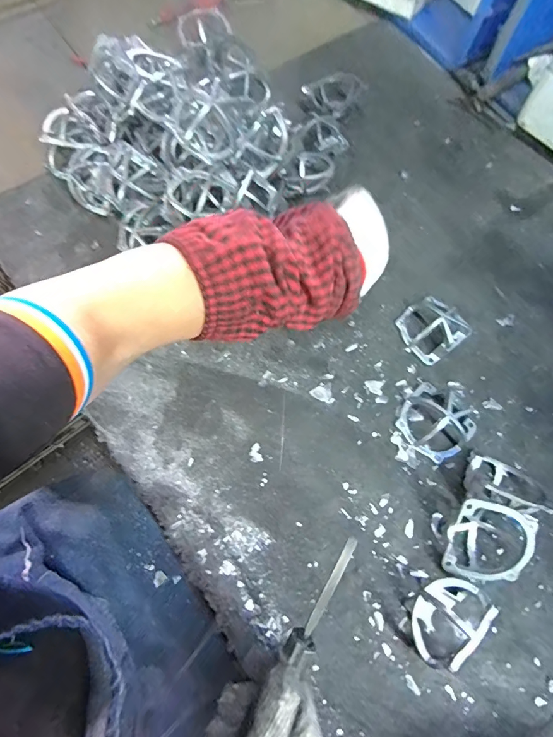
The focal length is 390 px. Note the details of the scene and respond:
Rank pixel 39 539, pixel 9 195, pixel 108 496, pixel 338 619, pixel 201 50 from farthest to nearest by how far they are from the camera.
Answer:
pixel 201 50 → pixel 9 195 → pixel 108 496 → pixel 39 539 → pixel 338 619

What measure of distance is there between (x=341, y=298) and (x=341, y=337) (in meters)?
0.177

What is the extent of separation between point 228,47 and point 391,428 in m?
0.664

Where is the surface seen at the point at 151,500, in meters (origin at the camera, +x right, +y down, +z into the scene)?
(-0.144, 0.151, 0.443)

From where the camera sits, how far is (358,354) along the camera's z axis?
501mm

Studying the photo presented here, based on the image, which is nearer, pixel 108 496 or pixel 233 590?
pixel 233 590

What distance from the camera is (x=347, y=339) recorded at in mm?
507

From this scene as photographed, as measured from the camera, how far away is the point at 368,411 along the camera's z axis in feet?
1.546

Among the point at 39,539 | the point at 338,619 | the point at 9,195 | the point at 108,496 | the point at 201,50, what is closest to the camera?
the point at 338,619

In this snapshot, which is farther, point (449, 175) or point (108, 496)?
point (449, 175)

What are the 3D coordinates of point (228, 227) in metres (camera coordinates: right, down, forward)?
(-0.038, -0.111, 0.304)

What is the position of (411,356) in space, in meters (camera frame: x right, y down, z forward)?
(0.174, -0.015, 0.500)

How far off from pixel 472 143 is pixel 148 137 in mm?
499

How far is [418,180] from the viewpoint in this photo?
0.589 metres

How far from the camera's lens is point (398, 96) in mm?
640

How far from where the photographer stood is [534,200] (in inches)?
22.68

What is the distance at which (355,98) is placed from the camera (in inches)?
23.66

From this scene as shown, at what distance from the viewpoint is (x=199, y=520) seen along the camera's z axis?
0.435 meters

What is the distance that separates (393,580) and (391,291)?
0.353 meters

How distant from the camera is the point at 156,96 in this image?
0.530m

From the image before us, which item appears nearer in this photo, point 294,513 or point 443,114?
point 294,513

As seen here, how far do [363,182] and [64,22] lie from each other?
702mm

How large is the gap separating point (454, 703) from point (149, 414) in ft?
1.421
